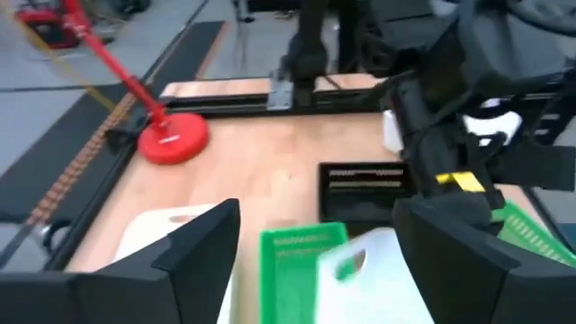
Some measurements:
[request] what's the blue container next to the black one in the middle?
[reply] the container next to the black one is green, not blue.
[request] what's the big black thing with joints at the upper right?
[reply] a robot arm
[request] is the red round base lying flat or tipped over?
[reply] it's sitting flat, with a red pole rising from it.
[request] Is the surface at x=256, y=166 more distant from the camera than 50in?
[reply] No.
